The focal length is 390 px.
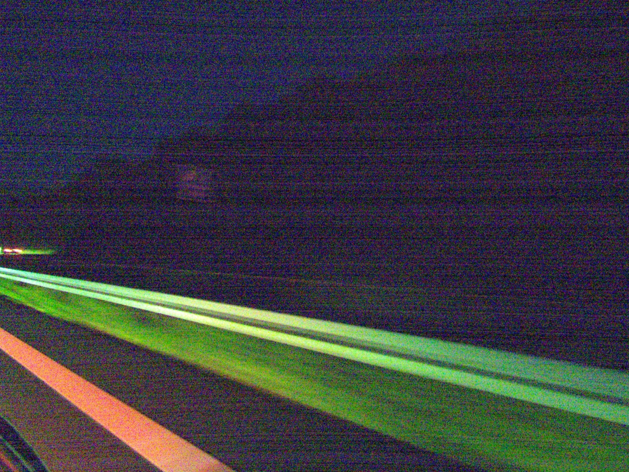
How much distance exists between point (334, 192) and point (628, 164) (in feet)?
63.5

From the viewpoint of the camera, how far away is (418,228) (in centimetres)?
2836

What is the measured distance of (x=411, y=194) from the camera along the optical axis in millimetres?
28833

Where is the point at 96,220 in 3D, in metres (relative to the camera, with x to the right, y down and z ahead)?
(-37.61, -2.68, 67.80)

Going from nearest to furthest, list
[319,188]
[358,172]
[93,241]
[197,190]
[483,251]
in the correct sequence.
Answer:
[483,251] < [358,172] < [319,188] < [197,190] < [93,241]

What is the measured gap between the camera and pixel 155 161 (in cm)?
5631

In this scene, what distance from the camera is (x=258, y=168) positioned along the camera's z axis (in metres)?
43.1

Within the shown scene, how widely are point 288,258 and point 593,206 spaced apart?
22.5 metres

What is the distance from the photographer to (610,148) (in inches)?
827

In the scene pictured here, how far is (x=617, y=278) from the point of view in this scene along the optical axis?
17.7 m

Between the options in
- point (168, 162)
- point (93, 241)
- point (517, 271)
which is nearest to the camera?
point (517, 271)

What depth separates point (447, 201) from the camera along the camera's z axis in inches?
1048

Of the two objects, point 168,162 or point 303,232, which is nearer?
point 303,232

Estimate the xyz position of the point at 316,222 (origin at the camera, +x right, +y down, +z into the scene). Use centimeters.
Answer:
(18, -116, 3535)

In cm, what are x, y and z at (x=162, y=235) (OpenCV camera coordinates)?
(-2069, -7, 5355)

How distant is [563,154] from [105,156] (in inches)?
2656

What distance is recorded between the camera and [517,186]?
79.8 ft

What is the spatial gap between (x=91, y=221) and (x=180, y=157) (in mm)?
33535

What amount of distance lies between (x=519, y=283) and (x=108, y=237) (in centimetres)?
6547

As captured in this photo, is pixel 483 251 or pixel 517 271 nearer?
pixel 517 271

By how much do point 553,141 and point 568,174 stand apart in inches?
99.4

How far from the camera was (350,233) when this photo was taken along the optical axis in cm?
3243

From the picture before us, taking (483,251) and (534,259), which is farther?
(483,251)
